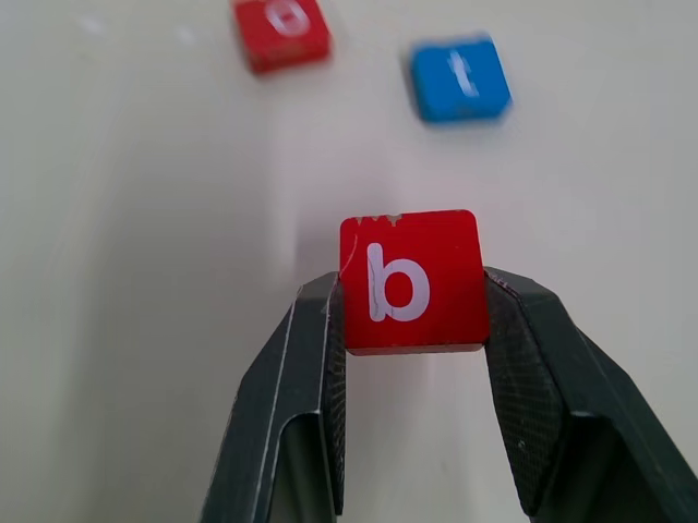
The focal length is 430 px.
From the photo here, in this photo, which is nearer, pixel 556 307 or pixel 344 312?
pixel 556 307

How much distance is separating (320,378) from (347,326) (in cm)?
3.2

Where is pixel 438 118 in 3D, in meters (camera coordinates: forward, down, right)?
(0.155, -0.051, 0.034)

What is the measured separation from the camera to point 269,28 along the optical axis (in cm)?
16.0

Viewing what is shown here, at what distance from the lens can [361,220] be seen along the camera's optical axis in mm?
104

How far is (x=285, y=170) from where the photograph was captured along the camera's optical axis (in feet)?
0.492

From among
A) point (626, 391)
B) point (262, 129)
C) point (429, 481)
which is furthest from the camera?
point (262, 129)

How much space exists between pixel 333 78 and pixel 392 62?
24 millimetres

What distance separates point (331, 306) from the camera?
8.1cm

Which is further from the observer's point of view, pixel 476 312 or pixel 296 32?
pixel 296 32

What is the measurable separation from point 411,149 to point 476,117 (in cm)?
2.8

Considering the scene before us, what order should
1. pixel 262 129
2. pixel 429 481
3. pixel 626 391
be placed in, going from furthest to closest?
pixel 262 129 > pixel 429 481 > pixel 626 391

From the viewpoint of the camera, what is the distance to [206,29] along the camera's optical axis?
160mm

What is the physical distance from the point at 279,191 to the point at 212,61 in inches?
2.23

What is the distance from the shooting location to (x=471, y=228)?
0.099 m

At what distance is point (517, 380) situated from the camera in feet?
0.239

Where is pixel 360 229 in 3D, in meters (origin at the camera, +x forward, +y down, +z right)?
(0.103, -0.007, 0.004)

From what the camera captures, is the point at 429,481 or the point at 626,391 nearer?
the point at 626,391

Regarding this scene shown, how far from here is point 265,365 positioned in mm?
68

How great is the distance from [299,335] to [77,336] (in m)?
0.090

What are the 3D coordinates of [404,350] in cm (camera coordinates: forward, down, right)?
(9.5, 2.0, 1.3)

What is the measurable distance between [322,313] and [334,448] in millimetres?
23

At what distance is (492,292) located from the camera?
3.51 inches
